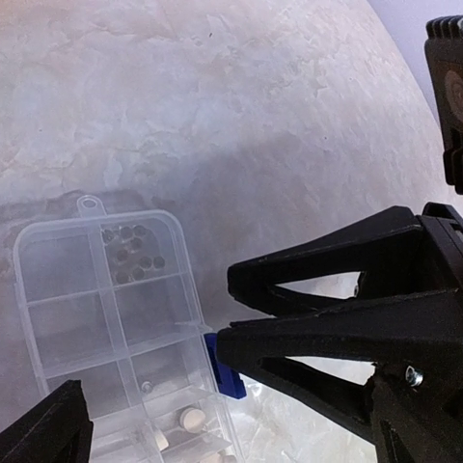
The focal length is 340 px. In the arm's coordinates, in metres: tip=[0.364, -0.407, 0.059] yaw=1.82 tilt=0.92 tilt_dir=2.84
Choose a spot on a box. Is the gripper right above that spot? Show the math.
Box: at (61, 265)
Spot straight below the gripper: (162, 380)
Error right in the picture ≈ -0.044 m
Error up in the picture ≈ 0.045 m
Picture right, in the arm's axes = (cos(yaw), sin(yaw)) = (cos(1.82), sin(1.82)) = (-0.247, 0.969)
Picture up, in the arm's axes = (-sin(yaw), cos(yaw)) = (-0.969, -0.247)
Move = error right * picture right + error up * picture up = -0.044 * (-0.247, 0.969) + 0.045 * (-0.969, -0.247) = (-0.033, -0.054) m
Target = tip + move = (0.364, -0.407) + (-0.033, -0.054) = (0.331, -0.461) m
Distance to move = sqrt((-0.033)^2 + (-0.054)^2) = 0.063 m
Lined up (within 0.02 m)? 0.063 >= 0.02, so no
